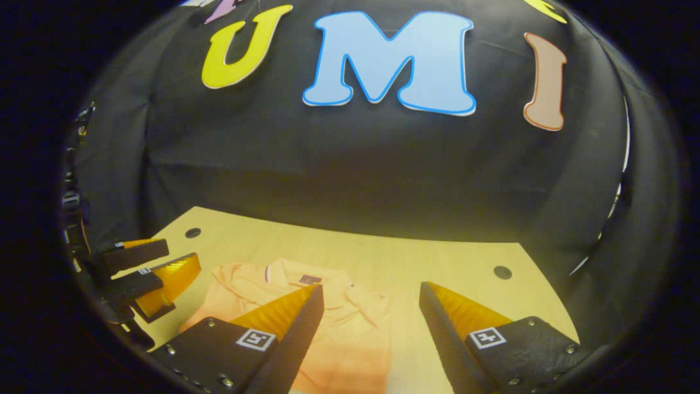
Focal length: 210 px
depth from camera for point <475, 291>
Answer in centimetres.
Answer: 32.6 centimetres.
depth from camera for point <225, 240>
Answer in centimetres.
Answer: 45.7 centimetres.
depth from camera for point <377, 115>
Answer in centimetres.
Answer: 37.4 centimetres.
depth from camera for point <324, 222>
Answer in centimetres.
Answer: 52.6 centimetres.
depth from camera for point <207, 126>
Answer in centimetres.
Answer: 45.0 centimetres.
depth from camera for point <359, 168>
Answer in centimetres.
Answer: 43.4 centimetres.
